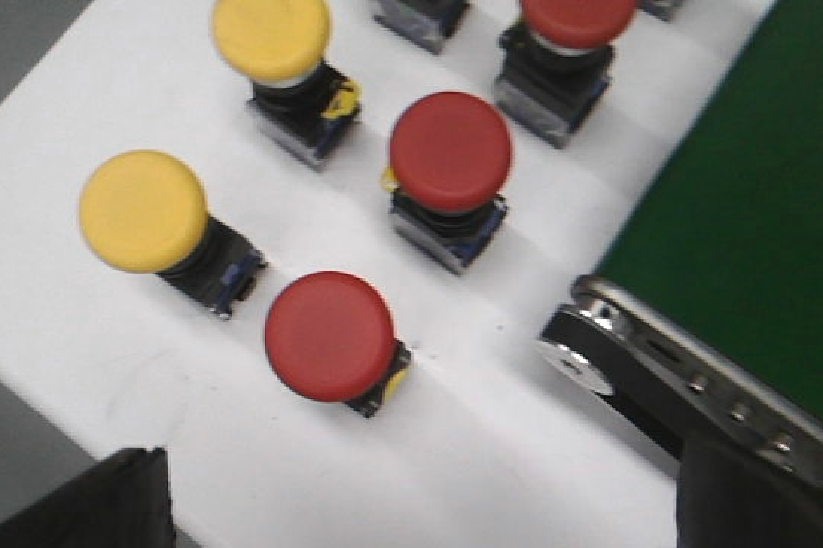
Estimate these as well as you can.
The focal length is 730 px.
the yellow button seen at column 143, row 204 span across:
3.7 cm.
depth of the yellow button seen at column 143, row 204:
21.7 cm.
